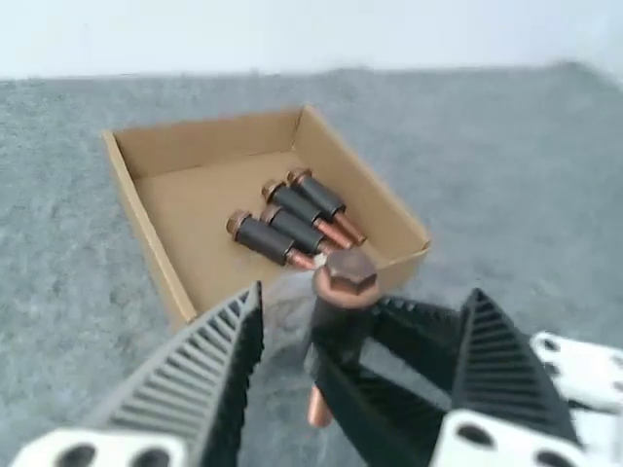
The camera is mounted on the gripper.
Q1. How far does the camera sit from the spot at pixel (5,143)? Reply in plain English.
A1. The depth of the spot at pixel (5,143) is 0.28 metres.

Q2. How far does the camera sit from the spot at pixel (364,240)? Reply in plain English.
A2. The depth of the spot at pixel (364,240) is 0.30 metres.

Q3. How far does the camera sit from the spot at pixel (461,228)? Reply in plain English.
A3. The depth of the spot at pixel (461,228) is 0.33 metres.

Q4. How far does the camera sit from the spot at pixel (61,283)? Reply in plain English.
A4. The depth of the spot at pixel (61,283) is 0.22 metres.

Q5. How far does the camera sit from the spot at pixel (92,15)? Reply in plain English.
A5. The depth of the spot at pixel (92,15) is 0.36 metres.

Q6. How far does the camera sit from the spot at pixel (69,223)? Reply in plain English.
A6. The depth of the spot at pixel (69,223) is 0.25 metres.

